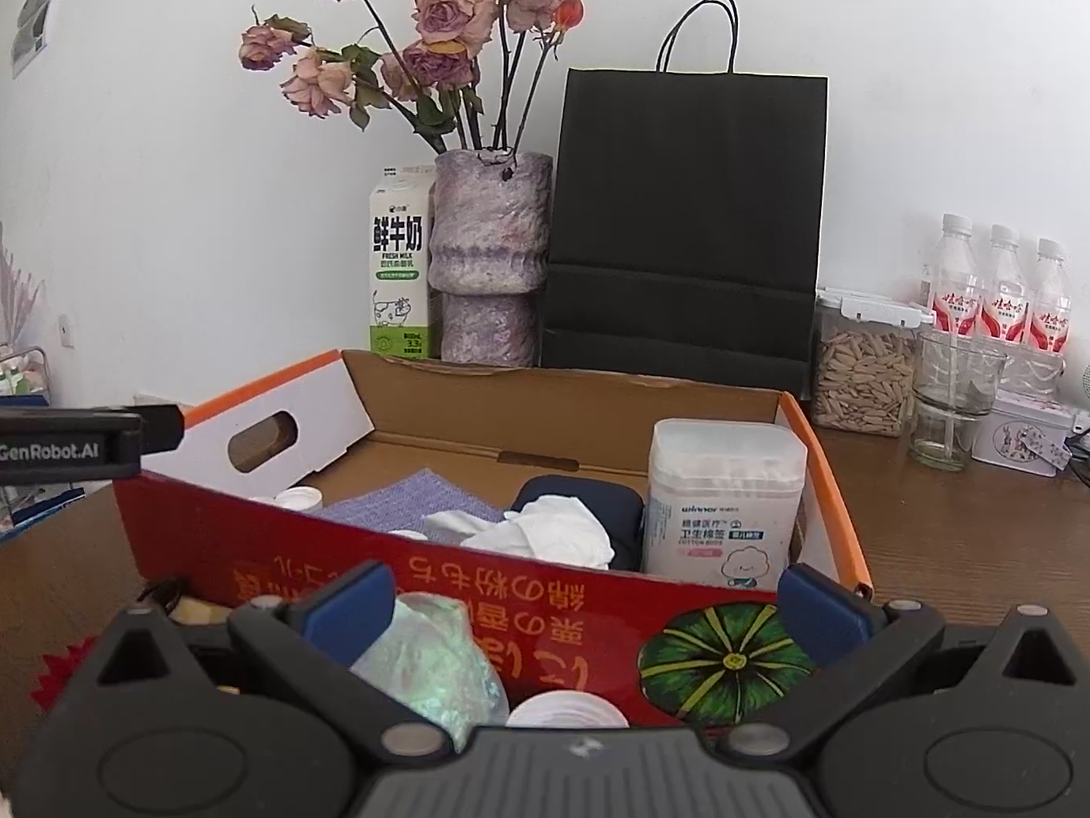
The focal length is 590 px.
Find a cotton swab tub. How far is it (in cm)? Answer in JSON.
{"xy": [720, 501], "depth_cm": 23.5}
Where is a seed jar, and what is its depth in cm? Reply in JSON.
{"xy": [864, 371], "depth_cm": 49.8}
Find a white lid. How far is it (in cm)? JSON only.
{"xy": [568, 711], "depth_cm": 18.1}
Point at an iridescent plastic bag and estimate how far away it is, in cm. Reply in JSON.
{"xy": [429, 656], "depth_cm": 15.2}
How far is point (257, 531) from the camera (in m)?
0.195
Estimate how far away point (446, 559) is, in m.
0.179
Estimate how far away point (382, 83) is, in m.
0.528
